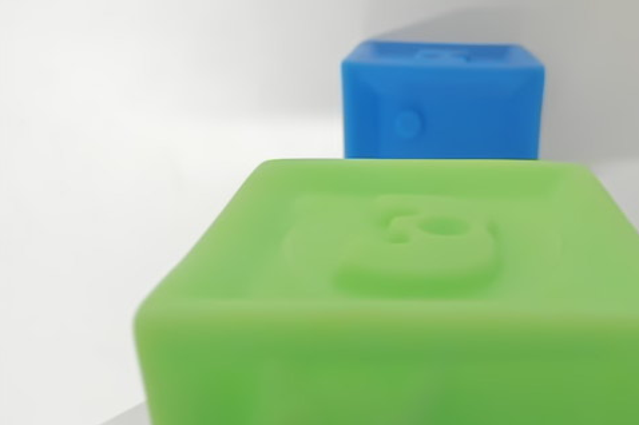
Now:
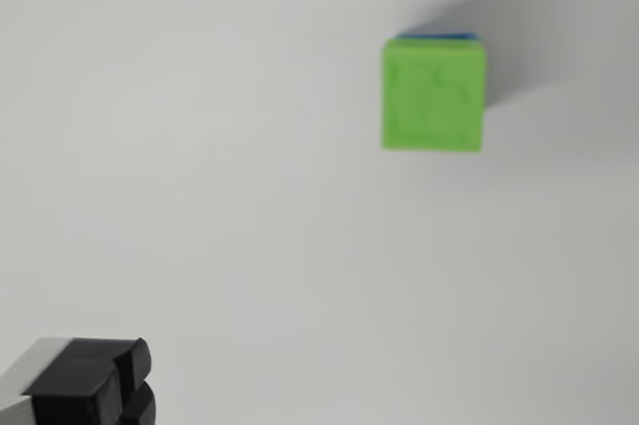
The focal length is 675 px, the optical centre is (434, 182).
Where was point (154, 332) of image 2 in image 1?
out of view
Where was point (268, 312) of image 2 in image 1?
out of view
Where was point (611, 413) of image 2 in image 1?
out of view
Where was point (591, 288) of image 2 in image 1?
out of view
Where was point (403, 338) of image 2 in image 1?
out of view
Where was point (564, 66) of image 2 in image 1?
out of view
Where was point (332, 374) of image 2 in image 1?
out of view
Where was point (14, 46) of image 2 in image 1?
out of view
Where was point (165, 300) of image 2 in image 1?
out of view
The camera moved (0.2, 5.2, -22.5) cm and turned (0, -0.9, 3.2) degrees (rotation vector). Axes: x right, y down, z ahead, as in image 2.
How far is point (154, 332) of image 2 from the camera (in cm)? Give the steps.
Match in image 1: out of view, so can't triangulate
Estimated depth ≈ 51.3 cm
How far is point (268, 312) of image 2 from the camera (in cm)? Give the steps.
Match in image 1: out of view, so can't triangulate
Estimated depth ≈ 50.7 cm
